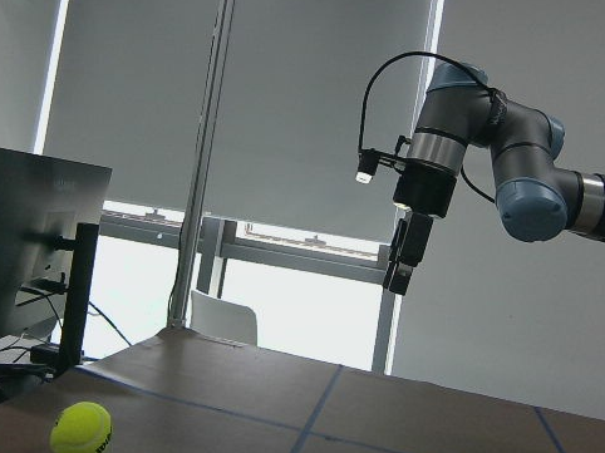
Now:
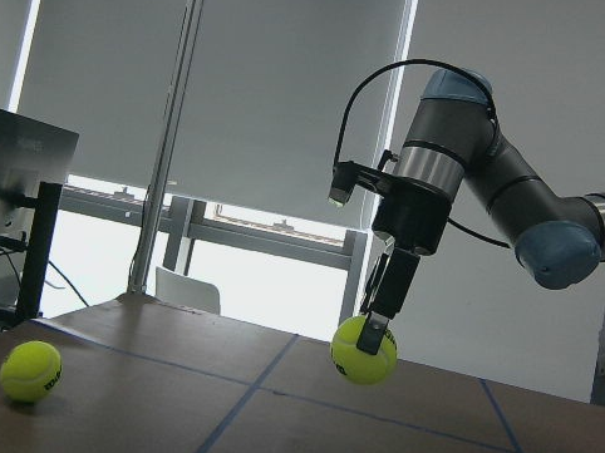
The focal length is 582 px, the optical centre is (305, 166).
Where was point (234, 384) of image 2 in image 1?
[284, 431]
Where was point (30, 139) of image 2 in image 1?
[65, 181]
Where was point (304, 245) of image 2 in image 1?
[337, 260]
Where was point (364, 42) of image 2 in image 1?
[389, 53]
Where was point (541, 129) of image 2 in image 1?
[577, 134]
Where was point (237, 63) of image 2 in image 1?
[262, 81]
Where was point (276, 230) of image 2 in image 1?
[308, 245]
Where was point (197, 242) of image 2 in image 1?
[230, 262]
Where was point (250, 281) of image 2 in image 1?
[284, 299]
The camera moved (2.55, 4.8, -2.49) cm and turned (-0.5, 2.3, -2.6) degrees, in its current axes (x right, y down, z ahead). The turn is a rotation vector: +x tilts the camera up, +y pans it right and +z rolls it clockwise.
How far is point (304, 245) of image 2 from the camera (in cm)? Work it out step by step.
Match in image 1: (337, 260)
Lens distortion: small
Without the rotation = (337, 260) rotated by (0.5, -2.3, 2.6) degrees = (309, 256)
Parallax in y = 256 - 245 = 11 px
Pixels from centre = 256 - 166 = 90 px
Depth = (focal length * move down - pixels from centre * move ahead) / parallax = (582 * 4.8 - 90 * (-2.49)) / 11 = (2793.6 - (-224.1)) / 11 = 3017.7 / 11 = 274.3 cm
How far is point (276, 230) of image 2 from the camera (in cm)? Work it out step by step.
Match in image 1: (308, 245)
Lens distortion: small
Without the rotation = (308, 245) rotated by (0.5, -2.3, 2.6) degrees = (281, 239)
Parallax in y = 239 - 230 = 9 px, too small to triangulate
Estimated depth ≈ 276.0 cm
